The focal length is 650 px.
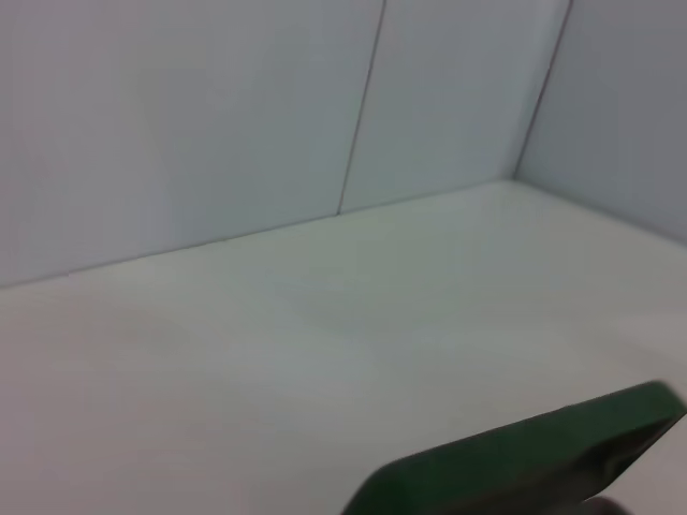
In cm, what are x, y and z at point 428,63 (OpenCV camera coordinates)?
(8.5, -18.1, 60.4)

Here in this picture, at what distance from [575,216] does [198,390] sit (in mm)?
579

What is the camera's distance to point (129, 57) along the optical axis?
36.1 centimetres

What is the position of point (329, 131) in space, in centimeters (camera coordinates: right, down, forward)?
(-0.6, -10.5, 52.9)

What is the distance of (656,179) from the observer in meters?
0.783

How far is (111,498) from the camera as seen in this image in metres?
0.254

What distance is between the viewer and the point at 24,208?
13.85 inches

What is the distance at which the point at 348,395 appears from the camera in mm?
349

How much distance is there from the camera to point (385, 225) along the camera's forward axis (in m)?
0.604

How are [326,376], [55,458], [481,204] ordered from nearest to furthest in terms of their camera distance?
[55,458] < [326,376] < [481,204]

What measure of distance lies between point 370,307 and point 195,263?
124mm

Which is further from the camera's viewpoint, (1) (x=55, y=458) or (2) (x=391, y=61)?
(2) (x=391, y=61)

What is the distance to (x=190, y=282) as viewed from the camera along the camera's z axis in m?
0.423

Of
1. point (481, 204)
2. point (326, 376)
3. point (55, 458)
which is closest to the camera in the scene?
point (55, 458)

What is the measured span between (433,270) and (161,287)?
223 millimetres

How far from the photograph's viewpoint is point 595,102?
0.808m

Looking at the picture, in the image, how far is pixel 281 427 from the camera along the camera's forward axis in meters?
0.313

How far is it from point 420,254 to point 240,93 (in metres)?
0.209

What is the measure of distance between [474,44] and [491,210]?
0.176m

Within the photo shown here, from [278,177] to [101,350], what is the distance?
213mm

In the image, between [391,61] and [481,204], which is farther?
[481,204]

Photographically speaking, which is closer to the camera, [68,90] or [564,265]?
[68,90]

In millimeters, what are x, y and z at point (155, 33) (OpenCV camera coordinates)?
(-101, -126, 367)
